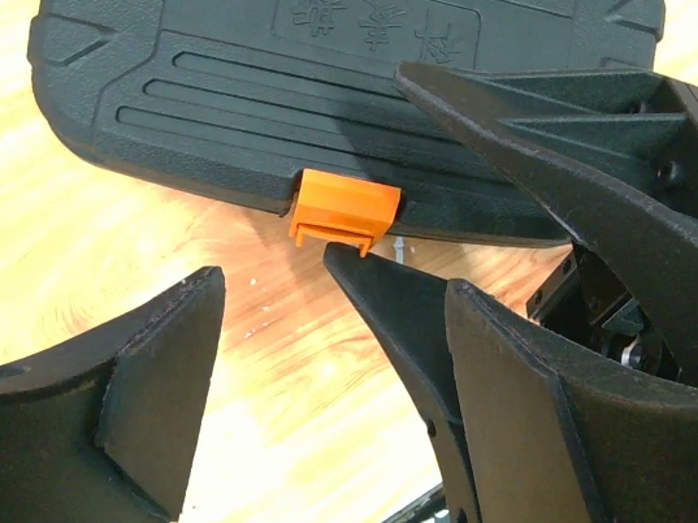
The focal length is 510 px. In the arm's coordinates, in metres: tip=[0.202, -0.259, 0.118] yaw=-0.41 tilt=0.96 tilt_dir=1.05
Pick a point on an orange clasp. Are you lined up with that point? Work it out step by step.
Orange clasp: at (345, 208)
Spot straight below the gripper: (303, 276)
Gap right in the picture ≈ 0.010 m
Gap up in the picture ≈ 0.027 m
Picture right, in the arm's axes = (cos(yaw), sin(yaw)) = (cos(-0.41), sin(-0.41)) = (0.917, -0.399)
Picture up, in the arm's axes = (-sin(yaw), cos(yaw)) = (0.399, 0.917)
Move = gap right × picture right + gap up × picture up = 0.010 × (0.917, -0.399) + 0.027 × (0.399, 0.917) = (0.020, 0.021) m
New position = tip + move = (0.202, -0.259) + (0.020, 0.021) = (0.222, -0.238) m
Distance to move = √(0.020² + 0.021²) = 0.029 m
Lined up (within 0.02 m)? 0.029 ≥ 0.02, so no
